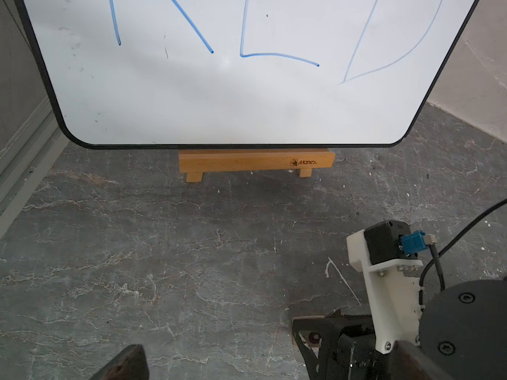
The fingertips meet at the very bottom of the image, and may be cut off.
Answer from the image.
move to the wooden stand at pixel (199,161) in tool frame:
left 74 mm, then up 4 mm, then forward 215 mm
